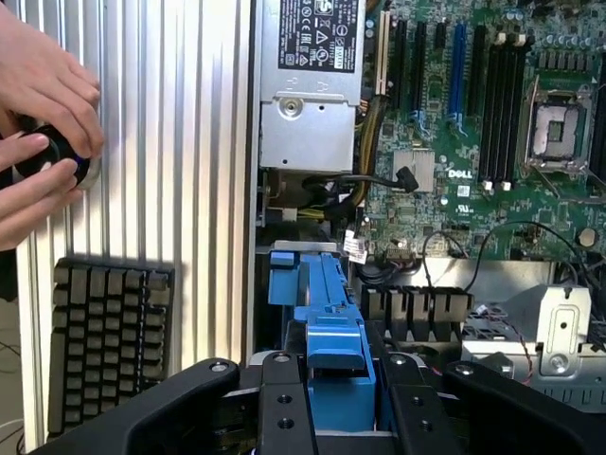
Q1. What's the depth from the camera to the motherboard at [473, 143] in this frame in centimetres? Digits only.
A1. 40.2

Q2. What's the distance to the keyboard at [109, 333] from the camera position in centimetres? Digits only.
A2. 40.1

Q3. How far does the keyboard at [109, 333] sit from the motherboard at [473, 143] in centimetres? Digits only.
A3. 44.6

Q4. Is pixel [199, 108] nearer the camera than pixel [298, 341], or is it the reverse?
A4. pixel [298, 341]

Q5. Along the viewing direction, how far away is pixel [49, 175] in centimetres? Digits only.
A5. 33.9

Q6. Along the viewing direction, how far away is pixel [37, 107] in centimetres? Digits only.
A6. 33.7

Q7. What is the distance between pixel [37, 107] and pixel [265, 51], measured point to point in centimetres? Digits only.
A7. 23.8

